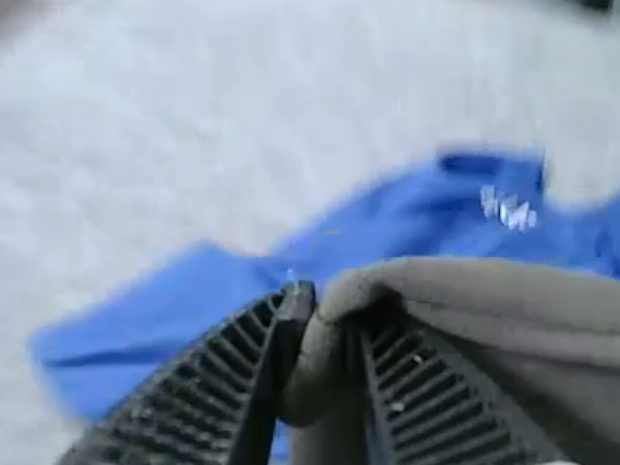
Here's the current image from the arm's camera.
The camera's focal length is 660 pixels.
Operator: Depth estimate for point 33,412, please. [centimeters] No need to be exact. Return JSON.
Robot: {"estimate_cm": 35}
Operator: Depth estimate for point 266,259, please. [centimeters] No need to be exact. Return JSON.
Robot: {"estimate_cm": 36}
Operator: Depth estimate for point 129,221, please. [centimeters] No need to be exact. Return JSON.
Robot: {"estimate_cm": 40}
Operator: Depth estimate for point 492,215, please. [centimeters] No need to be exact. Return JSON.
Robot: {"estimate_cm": 35}
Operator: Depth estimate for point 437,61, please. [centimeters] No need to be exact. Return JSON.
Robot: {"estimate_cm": 44}
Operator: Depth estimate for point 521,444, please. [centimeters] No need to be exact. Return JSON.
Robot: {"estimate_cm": 9}
